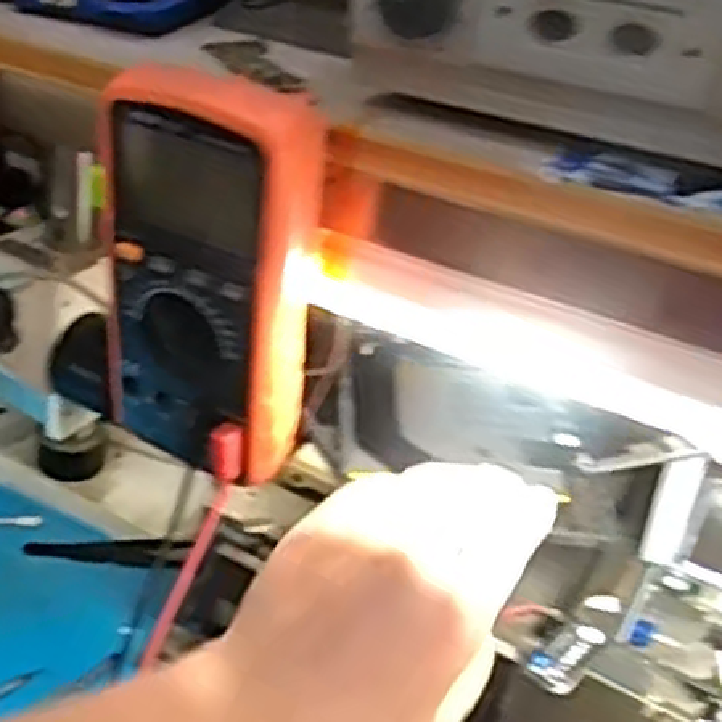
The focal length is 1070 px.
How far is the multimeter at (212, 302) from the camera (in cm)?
45.6
